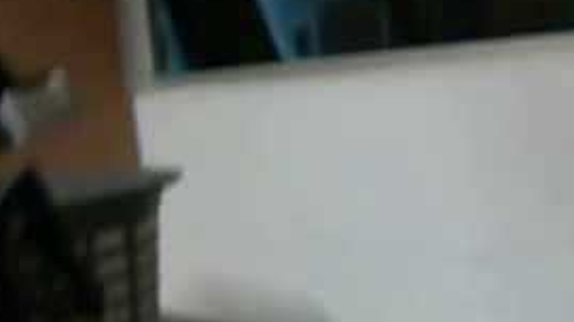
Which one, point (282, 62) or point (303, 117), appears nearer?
point (303, 117)

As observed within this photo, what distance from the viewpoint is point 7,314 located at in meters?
0.338

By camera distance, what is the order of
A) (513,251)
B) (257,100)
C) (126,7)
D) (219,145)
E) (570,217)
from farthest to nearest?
(126,7)
(219,145)
(257,100)
(513,251)
(570,217)

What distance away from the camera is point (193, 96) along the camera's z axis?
1.061m

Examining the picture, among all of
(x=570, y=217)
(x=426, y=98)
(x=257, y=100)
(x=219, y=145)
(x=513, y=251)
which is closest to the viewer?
(x=570, y=217)

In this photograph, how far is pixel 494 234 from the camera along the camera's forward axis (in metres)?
0.718

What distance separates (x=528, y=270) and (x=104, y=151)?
0.735 m

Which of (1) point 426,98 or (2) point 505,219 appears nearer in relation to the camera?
(2) point 505,219

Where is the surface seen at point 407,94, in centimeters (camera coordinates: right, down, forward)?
(13.8, -7.6, 77.6)

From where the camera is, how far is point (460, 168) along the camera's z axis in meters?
0.738

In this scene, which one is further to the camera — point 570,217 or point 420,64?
point 420,64

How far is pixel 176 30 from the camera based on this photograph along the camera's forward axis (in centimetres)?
113.6

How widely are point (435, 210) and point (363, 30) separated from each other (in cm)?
24.8

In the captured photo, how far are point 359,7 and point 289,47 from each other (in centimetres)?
13.6

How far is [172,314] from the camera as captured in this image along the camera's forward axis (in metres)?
1.165

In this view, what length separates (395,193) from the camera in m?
0.809

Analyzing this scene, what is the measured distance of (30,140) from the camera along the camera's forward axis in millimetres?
388

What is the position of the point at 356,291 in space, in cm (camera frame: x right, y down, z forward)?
(9.0, 16.4, 87.7)

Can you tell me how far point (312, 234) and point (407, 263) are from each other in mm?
155

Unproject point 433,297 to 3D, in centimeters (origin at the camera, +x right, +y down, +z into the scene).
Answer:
(17.0, 15.9, 79.1)

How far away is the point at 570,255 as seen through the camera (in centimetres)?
65.7

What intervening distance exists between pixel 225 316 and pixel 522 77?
1.993 ft

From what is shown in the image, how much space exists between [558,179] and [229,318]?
0.584 metres
